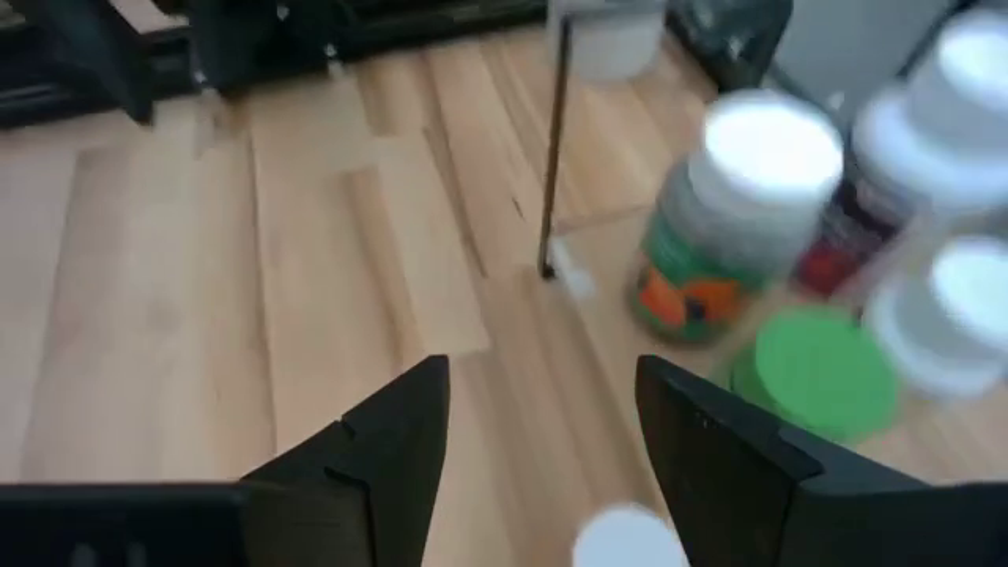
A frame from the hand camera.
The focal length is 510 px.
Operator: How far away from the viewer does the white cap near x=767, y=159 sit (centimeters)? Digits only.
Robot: 17.9
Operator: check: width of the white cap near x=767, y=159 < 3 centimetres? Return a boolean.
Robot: false
